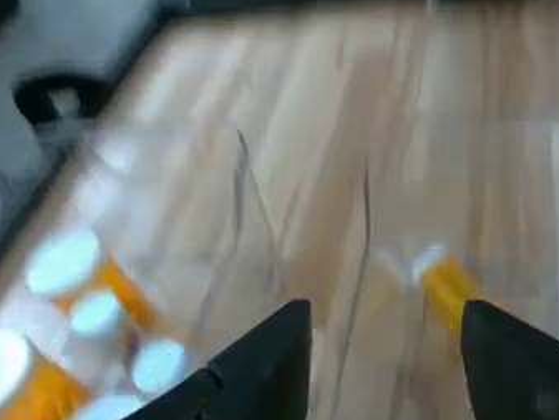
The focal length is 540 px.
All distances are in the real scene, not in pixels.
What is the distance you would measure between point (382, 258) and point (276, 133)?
0.164 meters

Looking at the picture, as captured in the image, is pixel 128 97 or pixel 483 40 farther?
pixel 128 97

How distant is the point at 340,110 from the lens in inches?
17.58

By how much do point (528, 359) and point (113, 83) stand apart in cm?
54.7

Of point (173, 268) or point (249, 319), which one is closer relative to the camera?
point (249, 319)

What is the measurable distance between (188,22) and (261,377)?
0.614 metres

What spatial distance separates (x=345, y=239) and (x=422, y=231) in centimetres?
5.1

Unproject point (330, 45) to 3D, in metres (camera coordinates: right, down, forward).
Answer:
(0.051, -0.156, 0.516)

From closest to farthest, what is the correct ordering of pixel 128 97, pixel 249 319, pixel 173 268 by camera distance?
pixel 249 319 → pixel 173 268 → pixel 128 97

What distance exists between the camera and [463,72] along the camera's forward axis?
0.429 m

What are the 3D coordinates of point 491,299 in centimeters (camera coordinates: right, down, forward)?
(12.1, 5.1, 29.1)

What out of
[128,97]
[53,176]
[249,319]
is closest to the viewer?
[249,319]

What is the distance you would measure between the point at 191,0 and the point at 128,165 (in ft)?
0.830

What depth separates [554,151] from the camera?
345 mm

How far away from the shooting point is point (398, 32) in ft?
1.626

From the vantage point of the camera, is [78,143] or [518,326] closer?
[518,326]

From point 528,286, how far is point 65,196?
37.6cm

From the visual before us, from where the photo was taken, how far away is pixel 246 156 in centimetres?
44.4

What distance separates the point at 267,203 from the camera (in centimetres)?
40.1

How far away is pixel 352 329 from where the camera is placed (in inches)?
12.19

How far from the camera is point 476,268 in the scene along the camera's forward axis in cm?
30.7

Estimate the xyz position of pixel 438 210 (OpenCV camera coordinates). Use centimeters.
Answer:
(10.5, 0.0, 34.5)

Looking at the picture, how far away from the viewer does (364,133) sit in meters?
0.419
